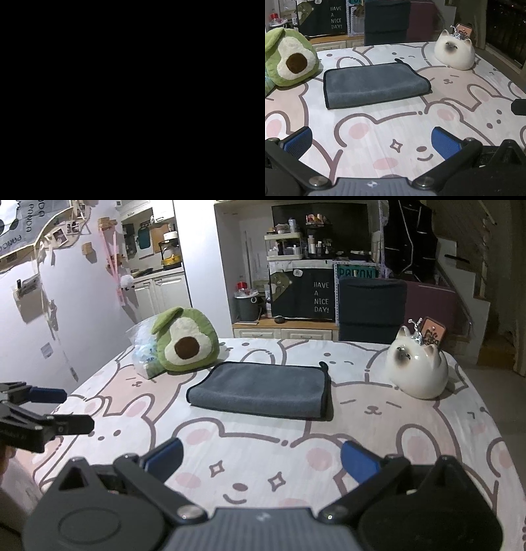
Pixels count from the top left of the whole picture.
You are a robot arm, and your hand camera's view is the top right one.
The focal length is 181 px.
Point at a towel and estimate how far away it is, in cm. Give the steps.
Location: (376, 84)
Edge pixels: (323, 91), (421, 75)
Size in the image = √((421 − 323)² + (91 − 75)²) = 99 px
Physical size ≈ 30.4 cm
Depth = focal length × physical size / size in the image = 181 × 30.4 / 99 = 55.6 cm
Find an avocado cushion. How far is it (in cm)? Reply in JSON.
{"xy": [287, 59], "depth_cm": 50.5}
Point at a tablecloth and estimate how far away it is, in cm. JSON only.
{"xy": [396, 122], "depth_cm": 43.1}
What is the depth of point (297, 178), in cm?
6.1
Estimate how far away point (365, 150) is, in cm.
36.6
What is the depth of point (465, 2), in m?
2.581
